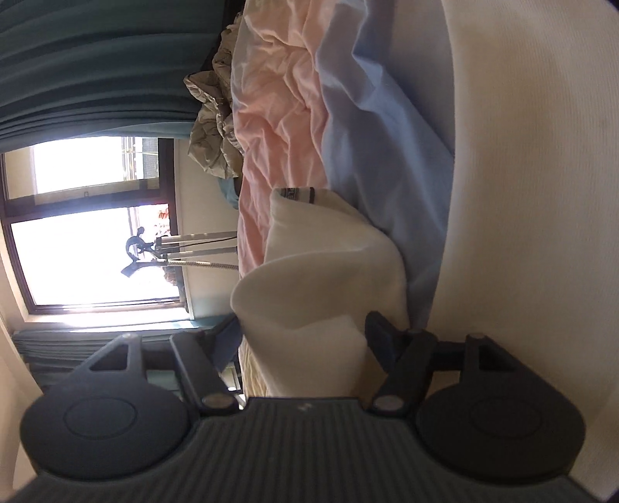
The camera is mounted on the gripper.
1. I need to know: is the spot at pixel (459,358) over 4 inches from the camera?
no
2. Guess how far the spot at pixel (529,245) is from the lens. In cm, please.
Roughly 8.3 centimeters.
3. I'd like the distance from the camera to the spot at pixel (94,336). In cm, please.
Approximately 154.4 centimeters.
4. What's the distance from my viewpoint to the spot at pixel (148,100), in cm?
The camera is 117.6 centimeters from the spot at pixel (148,100).
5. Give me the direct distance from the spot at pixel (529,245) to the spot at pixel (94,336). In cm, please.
Estimated: 219.6 centimeters.
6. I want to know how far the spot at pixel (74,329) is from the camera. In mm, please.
Somewhere near 1498 millimeters.
